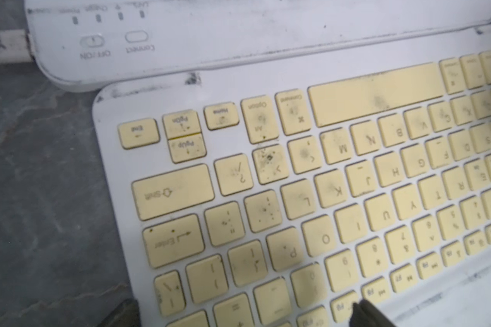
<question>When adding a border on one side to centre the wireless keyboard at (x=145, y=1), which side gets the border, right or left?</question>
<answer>Left</answer>
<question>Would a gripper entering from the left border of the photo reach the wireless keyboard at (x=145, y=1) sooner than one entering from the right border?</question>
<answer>Yes</answer>
